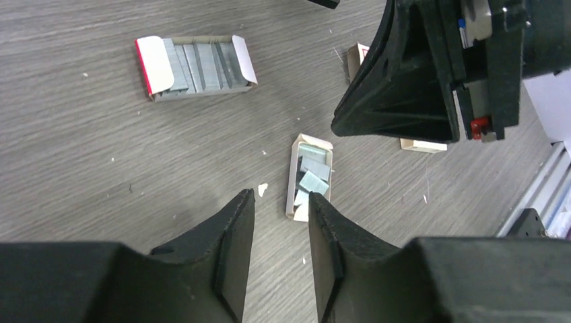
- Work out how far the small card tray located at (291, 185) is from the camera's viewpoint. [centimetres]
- About 22.1cm from the camera.
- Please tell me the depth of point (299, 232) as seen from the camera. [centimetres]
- 22.1cm or so.
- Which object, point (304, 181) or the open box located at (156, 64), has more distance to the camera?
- Looks like point (304, 181).
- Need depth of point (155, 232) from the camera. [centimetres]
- Roughly 17.3cm from the viewpoint.
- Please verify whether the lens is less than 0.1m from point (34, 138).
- No
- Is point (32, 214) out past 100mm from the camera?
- Yes
